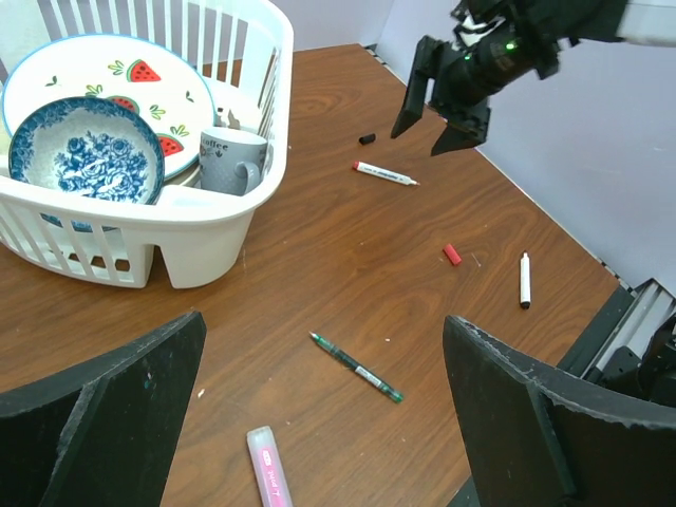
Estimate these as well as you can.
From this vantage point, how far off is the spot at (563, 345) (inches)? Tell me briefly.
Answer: About 22.3 inches from the camera.
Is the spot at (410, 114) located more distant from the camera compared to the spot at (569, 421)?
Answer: yes
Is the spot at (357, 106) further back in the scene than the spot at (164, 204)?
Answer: yes
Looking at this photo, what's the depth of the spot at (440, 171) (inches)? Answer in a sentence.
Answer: I'd say 28.0 inches.
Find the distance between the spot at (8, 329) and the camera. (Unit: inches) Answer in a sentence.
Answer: I'd say 14.6 inches.
